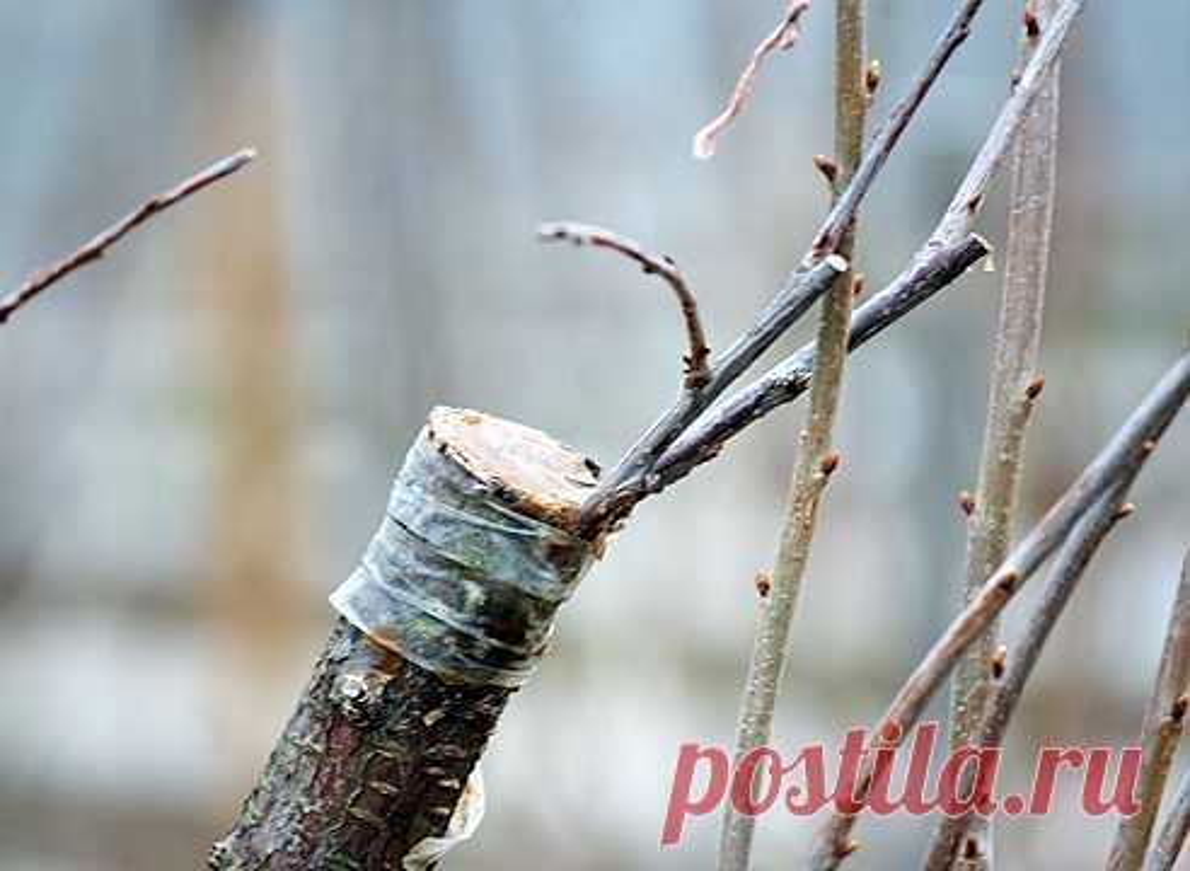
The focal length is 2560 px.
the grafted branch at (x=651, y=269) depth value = 0.432 meters.
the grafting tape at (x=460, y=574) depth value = 0.485 meters.
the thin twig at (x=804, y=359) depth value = 0.472 meters.
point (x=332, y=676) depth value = 0.492 meters.
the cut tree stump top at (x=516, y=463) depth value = 0.500 meters.
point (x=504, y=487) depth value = 0.487 meters.
